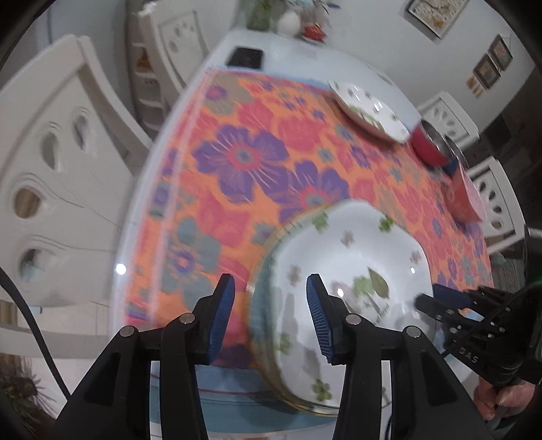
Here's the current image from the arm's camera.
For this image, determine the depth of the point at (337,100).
About 0.31 m.
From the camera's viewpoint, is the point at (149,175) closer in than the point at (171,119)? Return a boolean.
true
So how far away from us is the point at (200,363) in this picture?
The point at (200,363) sits about 0.06 m away.
